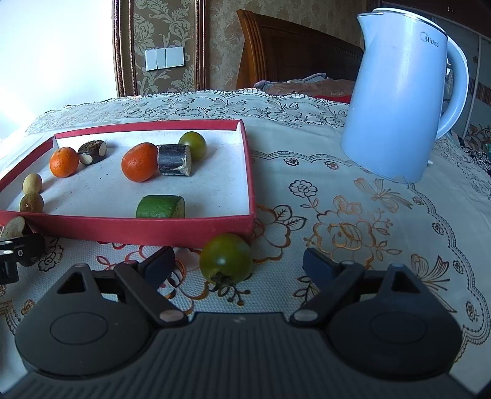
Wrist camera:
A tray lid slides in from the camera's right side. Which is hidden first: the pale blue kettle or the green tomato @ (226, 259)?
the pale blue kettle

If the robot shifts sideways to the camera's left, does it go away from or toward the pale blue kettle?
away from

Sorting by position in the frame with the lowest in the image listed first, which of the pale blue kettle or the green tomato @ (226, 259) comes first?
the green tomato

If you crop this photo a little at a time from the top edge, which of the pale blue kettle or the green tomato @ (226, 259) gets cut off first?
the pale blue kettle

